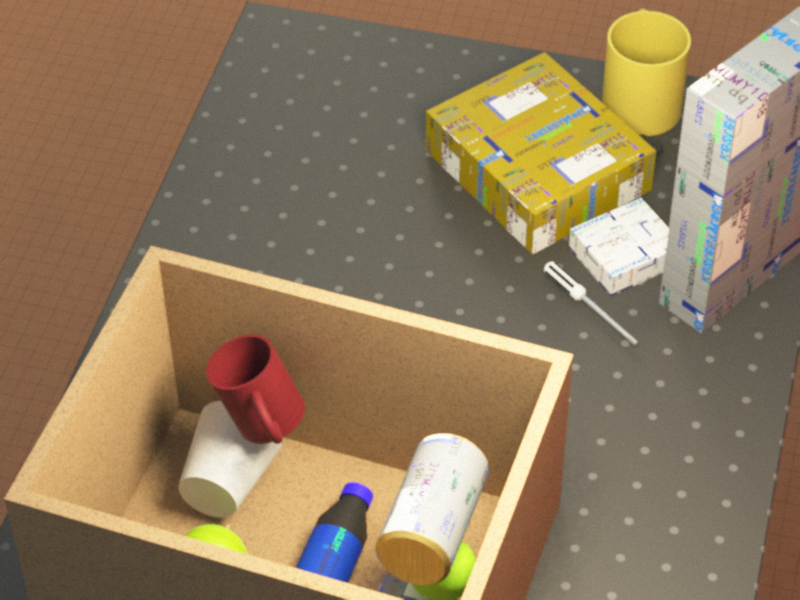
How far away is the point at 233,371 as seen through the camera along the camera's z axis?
1924 millimetres

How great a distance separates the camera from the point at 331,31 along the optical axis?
7.973ft

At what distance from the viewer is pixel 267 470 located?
6.586 feet

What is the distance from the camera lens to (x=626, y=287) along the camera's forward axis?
2.159 meters

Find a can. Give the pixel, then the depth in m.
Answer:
(432,509), 1.736 m

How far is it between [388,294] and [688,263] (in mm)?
312

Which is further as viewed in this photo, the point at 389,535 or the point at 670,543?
the point at 670,543

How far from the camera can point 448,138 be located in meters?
2.238

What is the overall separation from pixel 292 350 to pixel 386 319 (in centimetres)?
12.2

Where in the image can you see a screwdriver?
(579,294)

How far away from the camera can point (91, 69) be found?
10.835 feet

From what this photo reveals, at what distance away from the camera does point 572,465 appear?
6.604ft

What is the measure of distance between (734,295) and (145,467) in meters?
0.620

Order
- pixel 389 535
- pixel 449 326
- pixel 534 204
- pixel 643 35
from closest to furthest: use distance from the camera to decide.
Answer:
1. pixel 389 535
2. pixel 449 326
3. pixel 534 204
4. pixel 643 35

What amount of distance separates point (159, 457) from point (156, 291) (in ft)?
0.635

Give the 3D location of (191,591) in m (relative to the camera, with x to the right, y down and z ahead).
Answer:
(-0.172, 0.241, 1.727)

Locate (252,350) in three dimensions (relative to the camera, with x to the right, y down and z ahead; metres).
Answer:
(-0.135, 0.046, 1.916)

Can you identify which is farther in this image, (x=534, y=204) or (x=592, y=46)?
(x=592, y=46)

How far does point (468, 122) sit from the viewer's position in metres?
2.241
